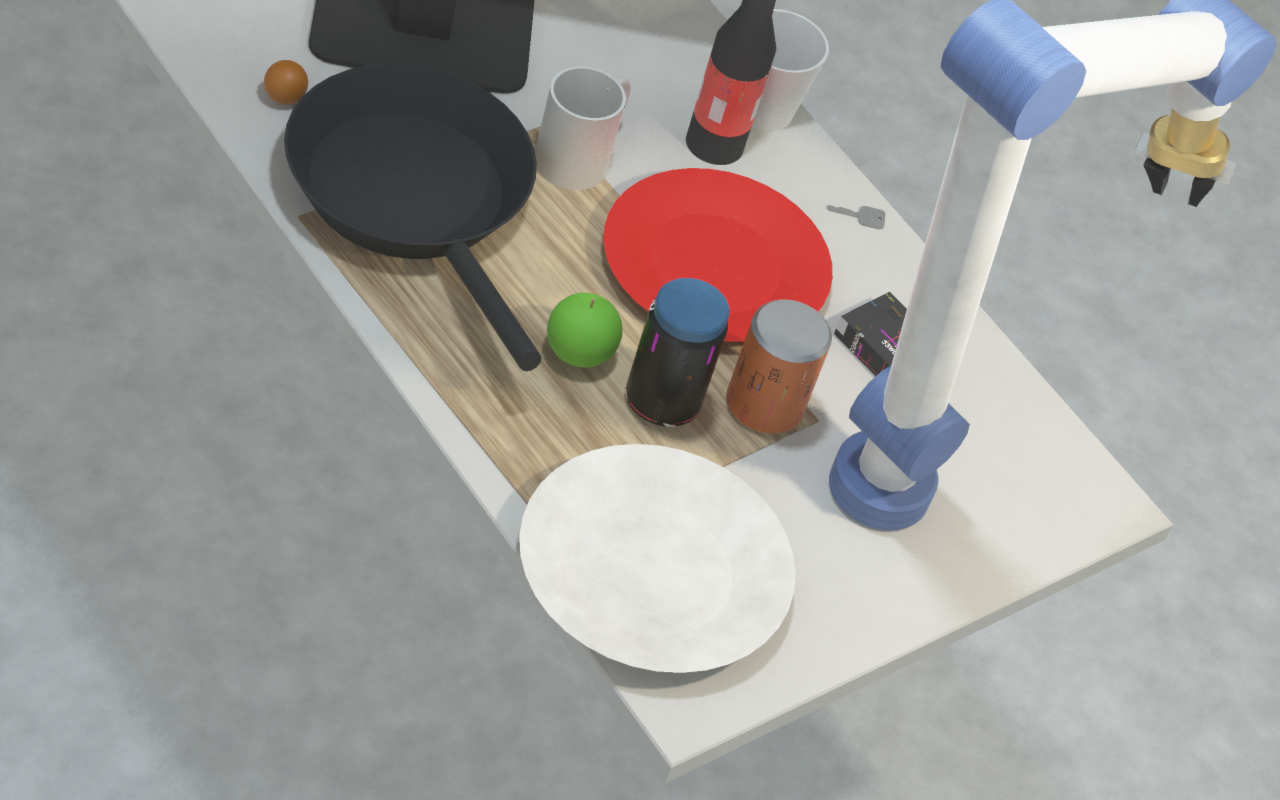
Is the plate seen at 657,558 or is the spot at 210,241 the farther one from the camera?
The spot at 210,241.
Where along the depth axis is the mug seen at 580,126, counting from the camera? (Unit: metres)
Roughly 2.49 meters.
From the plate seen at 657,558, how far is the pan seen at 416,171? (Unit: metres)
Roughly 0.49 meters.
What depth would a depth sensor at the camera report for the key seen at 864,215? (Unit: metres)
Roughly 2.61 meters.
Tell me which of the spot at 82,237 and the spot at 412,245 sits nearer to the lens.
The spot at 412,245.
